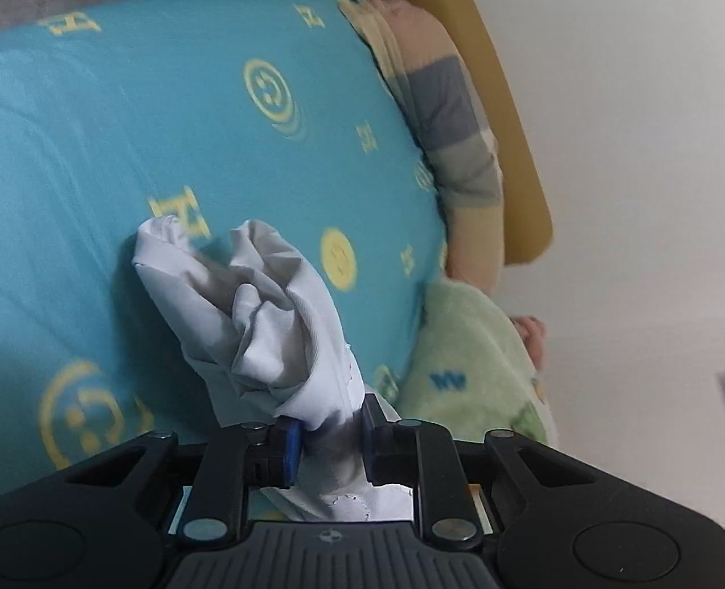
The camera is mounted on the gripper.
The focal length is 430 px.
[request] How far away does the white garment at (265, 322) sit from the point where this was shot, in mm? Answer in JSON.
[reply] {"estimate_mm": 150}
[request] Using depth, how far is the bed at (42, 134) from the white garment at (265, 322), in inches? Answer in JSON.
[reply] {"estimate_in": 8.0}
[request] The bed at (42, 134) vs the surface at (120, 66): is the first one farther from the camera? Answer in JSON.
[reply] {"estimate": false}
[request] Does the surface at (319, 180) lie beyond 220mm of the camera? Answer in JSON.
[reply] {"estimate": true}
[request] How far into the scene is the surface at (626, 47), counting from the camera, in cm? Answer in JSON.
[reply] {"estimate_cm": 83.3}
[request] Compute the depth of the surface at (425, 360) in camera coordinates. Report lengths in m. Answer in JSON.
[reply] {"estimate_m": 0.600}
